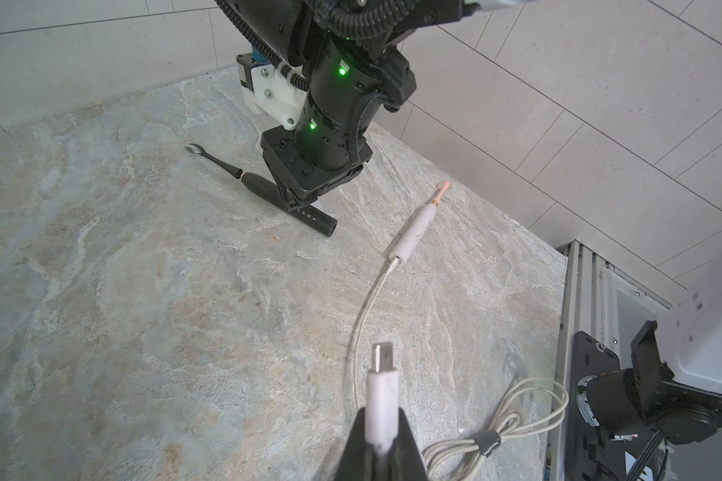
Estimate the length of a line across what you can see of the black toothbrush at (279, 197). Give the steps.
Actual span: about 23.0 cm
Edges: (187, 144), (334, 229)
Span in the image = sqrt((334 - 187)^2 + (229 - 144)^2) = 170 px
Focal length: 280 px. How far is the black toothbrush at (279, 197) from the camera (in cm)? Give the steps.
Depth = focal length * actual span / span in the image = 280 * 23.0 / 170 = 37.9 cm
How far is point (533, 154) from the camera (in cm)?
49.8
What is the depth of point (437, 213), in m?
0.470
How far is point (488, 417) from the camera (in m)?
0.316
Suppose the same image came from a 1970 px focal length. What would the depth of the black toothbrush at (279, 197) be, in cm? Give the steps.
Depth = focal length * actual span / span in the image = 1970 * 23.0 / 170 = 266.5 cm
